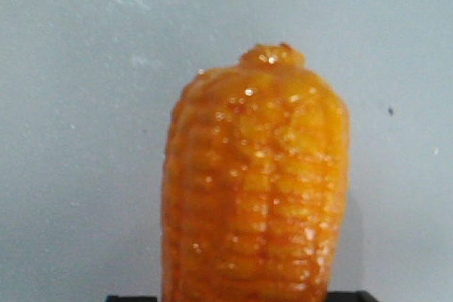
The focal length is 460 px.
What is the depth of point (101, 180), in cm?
14.9
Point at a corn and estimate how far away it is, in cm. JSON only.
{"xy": [255, 168], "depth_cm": 8.7}
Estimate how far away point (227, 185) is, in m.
0.088
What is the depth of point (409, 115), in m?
0.146
